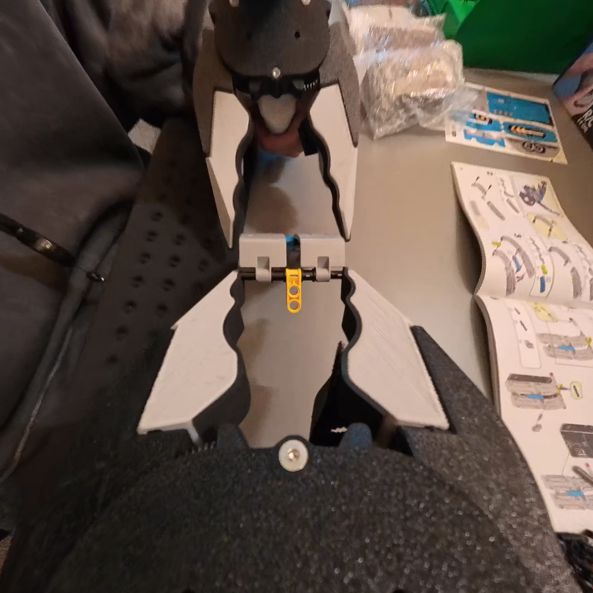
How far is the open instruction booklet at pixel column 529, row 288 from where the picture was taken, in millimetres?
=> about 245 millimetres
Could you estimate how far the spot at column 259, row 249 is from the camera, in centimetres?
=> about 12.7 centimetres
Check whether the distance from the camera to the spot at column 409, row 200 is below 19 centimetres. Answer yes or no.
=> no
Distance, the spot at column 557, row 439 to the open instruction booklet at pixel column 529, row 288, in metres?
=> about 0.133 metres
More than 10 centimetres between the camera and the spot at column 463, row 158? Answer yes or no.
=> yes
